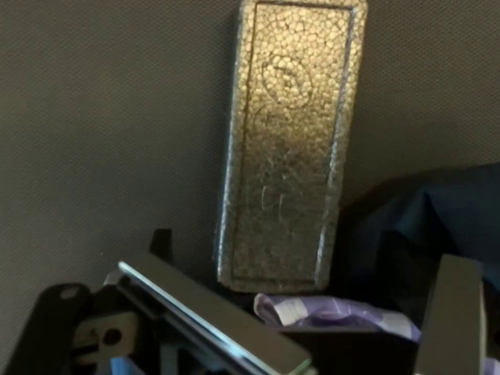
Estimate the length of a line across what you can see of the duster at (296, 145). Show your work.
Physical size ≈ 4.7 cm
Edge pixels: (229, 139), (346, 150)
Size in pixels = √((346 - 229)² + (150 - 139)²) = 118 px
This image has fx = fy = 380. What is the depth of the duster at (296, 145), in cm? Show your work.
Distance = focal length · physical size / size in pixels = 380 · 4.7 / 118 = 15.1 cm
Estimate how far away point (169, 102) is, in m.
0.173
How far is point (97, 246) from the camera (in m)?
0.190
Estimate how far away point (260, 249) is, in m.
0.162
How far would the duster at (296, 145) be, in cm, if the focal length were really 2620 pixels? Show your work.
Distance = focal length · physical size / size in pixels = 2620 · 4.7 / 118 = 104.4 cm
